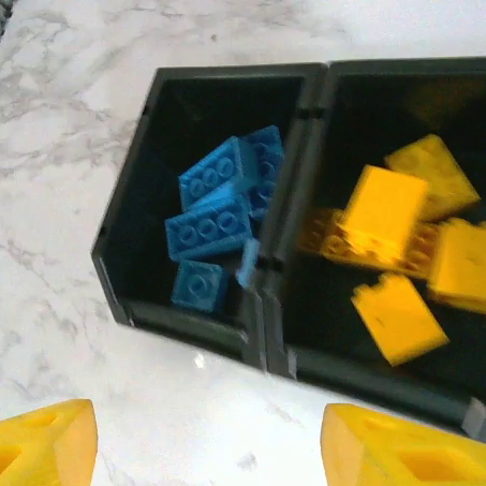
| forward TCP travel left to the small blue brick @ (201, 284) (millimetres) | 195 |
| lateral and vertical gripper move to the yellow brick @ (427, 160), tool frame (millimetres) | 131 to the right, 21 up |
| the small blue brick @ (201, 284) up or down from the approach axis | down |
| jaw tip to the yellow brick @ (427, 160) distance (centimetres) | 23 |
